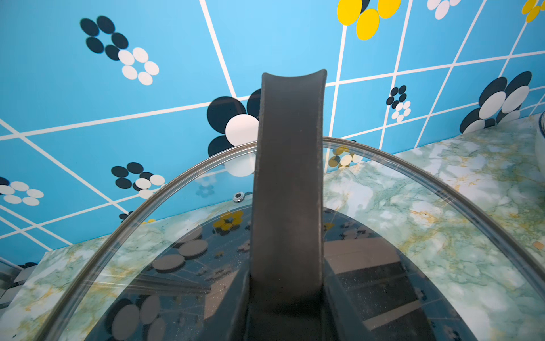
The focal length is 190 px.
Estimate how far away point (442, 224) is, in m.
0.286
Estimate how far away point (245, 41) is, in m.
0.234
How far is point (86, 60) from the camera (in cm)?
20.6
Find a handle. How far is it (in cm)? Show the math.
Position in the image: (290, 177)
Opposite edges: (252, 205), (322, 205)
Size in the image = 322 - 252 = 70 px
Physical size: about 3.4 cm
Depth = focal length * physical size / size in the image = 190 * 3.4 / 70 = 9.2 cm
